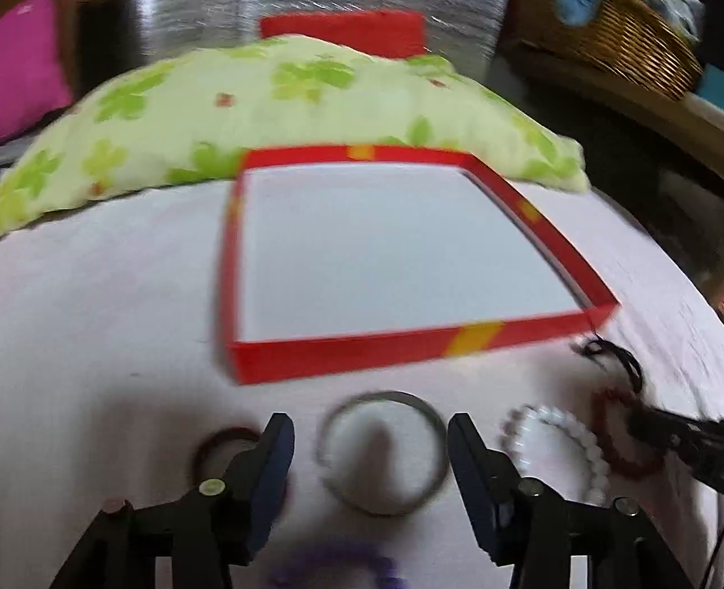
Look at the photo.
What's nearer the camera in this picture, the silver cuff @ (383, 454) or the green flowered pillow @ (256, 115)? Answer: silver cuff
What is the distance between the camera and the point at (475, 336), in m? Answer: 0.182
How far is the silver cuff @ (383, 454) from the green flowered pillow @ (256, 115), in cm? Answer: 34.3
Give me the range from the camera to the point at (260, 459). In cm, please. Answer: 8.3
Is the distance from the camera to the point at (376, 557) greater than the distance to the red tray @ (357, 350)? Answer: nope
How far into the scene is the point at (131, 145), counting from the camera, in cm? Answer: 29.1
